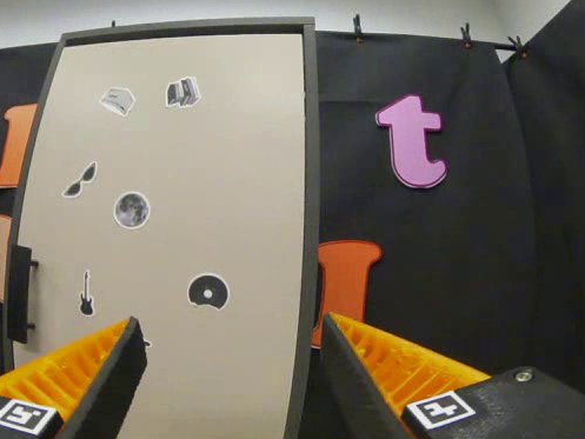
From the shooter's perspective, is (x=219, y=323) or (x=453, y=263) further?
(x=453, y=263)

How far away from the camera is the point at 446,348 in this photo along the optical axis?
31.38 inches

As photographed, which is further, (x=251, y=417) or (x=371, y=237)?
(x=371, y=237)

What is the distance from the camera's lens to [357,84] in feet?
2.904

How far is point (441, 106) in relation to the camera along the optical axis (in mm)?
900

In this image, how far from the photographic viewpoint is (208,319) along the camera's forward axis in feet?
1.235

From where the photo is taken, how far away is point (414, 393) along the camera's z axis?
9.2 cm

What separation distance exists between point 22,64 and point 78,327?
892mm

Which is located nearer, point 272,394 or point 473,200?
point 272,394

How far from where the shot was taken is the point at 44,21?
123.4cm

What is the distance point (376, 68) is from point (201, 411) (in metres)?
0.923

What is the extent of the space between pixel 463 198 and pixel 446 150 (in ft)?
0.467

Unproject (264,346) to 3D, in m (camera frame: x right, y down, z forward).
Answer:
(-0.024, 0.153, 0.380)

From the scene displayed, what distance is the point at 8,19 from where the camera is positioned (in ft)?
3.927

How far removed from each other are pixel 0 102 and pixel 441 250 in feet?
3.925

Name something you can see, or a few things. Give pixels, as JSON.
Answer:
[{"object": "cabinet", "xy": [178, 246]}]

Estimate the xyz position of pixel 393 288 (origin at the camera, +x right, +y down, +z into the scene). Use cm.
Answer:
(22.9, 18.2, 82.5)

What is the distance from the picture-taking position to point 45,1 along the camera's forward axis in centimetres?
124.0
